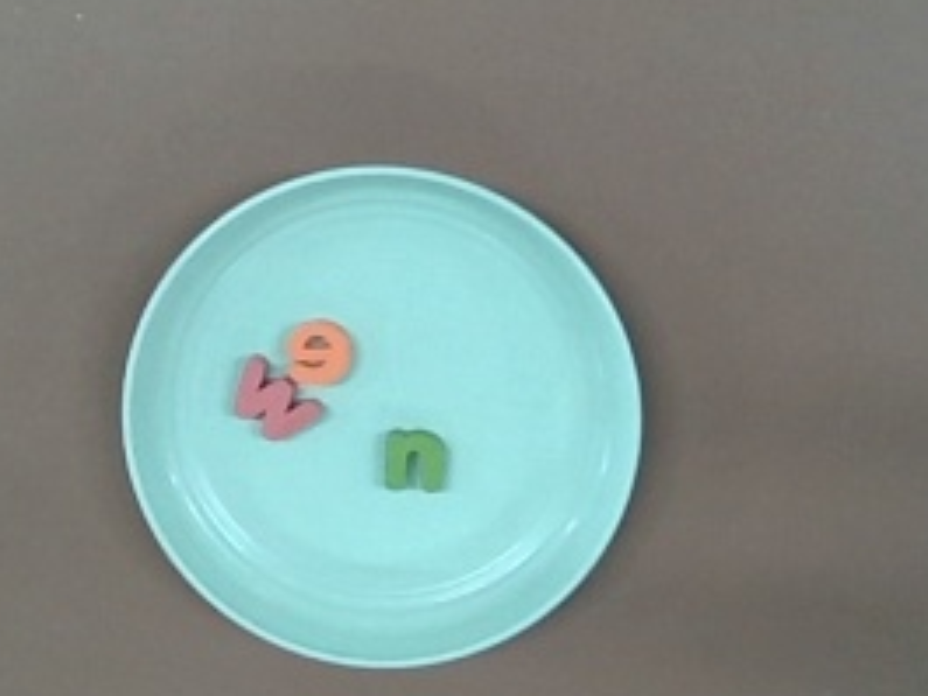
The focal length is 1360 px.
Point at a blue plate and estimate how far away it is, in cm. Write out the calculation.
Pixel: (488, 334)
Endpoints: (124, 417), (639, 417)
Size in the image = 639 - 124 = 515 px
Actual size: about 19.8 cm
Distance = focal length * actual size / size in the image = 1360 * 19.8 / 515 = 52.3 cm
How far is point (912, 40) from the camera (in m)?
0.50
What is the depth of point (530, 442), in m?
0.54
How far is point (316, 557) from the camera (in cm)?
55.4
